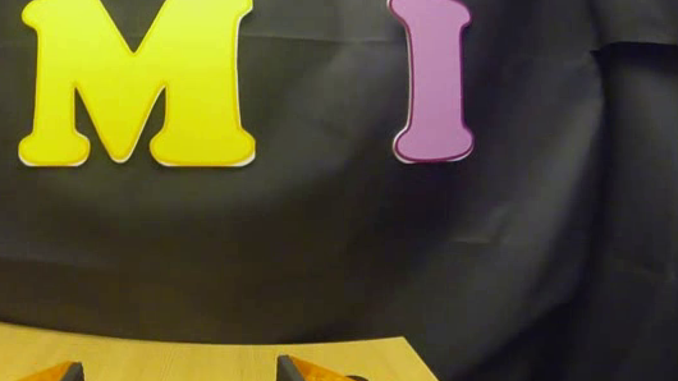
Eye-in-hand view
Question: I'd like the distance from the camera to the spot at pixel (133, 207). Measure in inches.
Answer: About 20.9 in.

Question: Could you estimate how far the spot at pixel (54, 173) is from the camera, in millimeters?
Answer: Somewhere near 485 mm.

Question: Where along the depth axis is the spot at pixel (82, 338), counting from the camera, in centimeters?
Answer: Its depth is about 56.5 cm.

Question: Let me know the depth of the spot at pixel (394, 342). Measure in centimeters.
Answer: Looks like 74.1 cm.

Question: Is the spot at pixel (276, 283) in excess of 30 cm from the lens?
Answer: yes

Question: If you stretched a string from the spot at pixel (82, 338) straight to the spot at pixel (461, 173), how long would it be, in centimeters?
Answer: Close to 72.6 cm.

